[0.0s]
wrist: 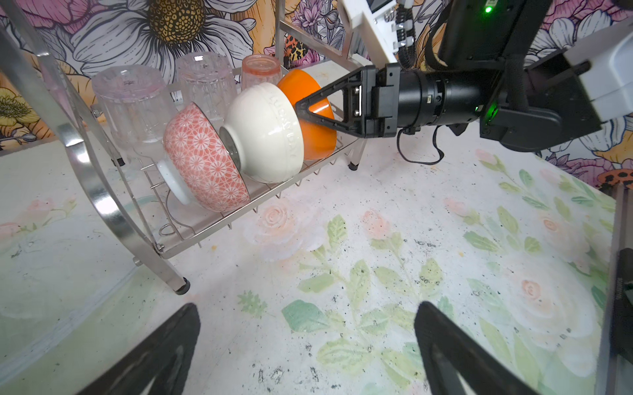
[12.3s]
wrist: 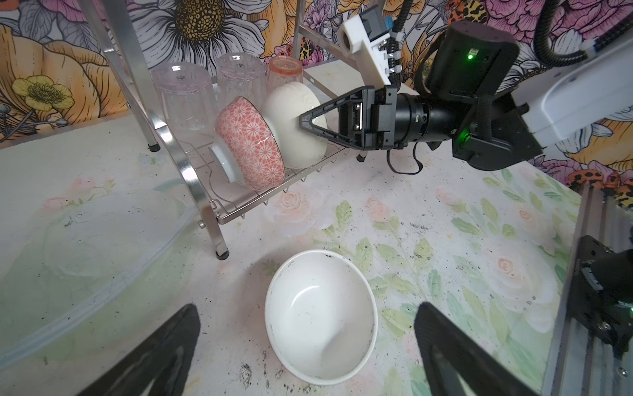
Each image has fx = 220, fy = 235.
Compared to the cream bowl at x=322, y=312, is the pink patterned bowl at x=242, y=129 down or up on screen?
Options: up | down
up
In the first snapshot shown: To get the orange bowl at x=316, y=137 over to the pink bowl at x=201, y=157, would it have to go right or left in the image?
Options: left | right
left
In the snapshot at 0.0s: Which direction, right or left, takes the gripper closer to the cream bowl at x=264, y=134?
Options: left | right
left
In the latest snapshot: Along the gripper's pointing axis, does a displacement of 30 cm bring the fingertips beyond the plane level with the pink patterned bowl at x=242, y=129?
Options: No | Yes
Yes
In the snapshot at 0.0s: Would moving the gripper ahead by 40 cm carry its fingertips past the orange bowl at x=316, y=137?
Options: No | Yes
Yes
